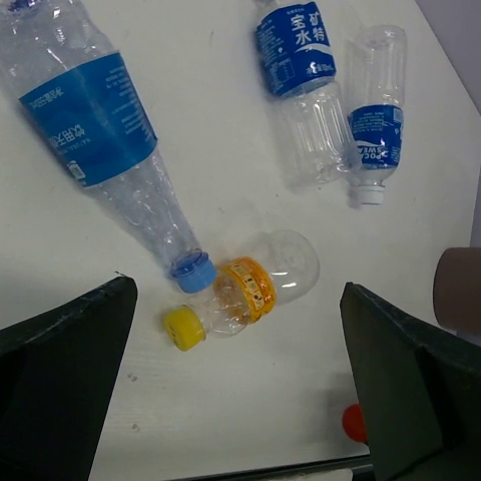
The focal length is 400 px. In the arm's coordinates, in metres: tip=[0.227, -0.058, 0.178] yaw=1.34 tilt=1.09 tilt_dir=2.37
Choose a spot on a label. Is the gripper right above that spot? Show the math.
Label: at (88, 112)
Going straight down, the gripper lands at: (70, 264)
Gap right in the picture ≈ -0.009 m, ignoring height (the point only appears right of the landing spot because of the viewpoint)
Gap up in the picture ≈ 0.090 m
Picture right, in the arm's axes = (cos(yaw), sin(yaw)) = (cos(1.34), sin(1.34)) = (0.229, 0.973)
Picture up, in the arm's axes = (-sin(yaw), cos(yaw)) = (-0.973, 0.229)
Move = gap right · picture right + gap up · picture up = -0.009 · (0.229, 0.973) + 0.090 · (-0.973, 0.229) = (-0.090, 0.012) m
Goal = tip + move = (0.227, -0.058) + (-0.090, 0.012) = (0.137, -0.046) m
Distance to move = √((-0.090)² + 0.012²) = 0.091 m
Lined up (within 0.02 m)? 0.091 ≥ 0.02, so no
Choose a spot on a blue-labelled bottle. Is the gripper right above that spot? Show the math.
Blue-labelled bottle: at (376, 87)
Going straight down, the gripper lands at: (70, 264)
Gap right in the picture ≈ 0.323 m
Gap up in the picture ≈ 0.195 m
Picture right, in the arm's axes = (cos(yaw), sin(yaw)) = (cos(1.34), sin(1.34)) = (0.229, 0.973)
Picture up, in the arm's axes = (-sin(yaw), cos(yaw)) = (-0.973, 0.229)
Move = gap right · picture right + gap up · picture up = 0.323 · (0.229, 0.973) + 0.195 · (-0.973, 0.229) = (-0.116, 0.359) m
Goal = tip + move = (0.227, -0.058) + (-0.116, 0.359) = (0.111, 0.301) m
Distance to move = √((-0.116)² + 0.359²) = 0.377 m
Lined up (within 0.02 m)? 0.377 ≥ 0.02, so no
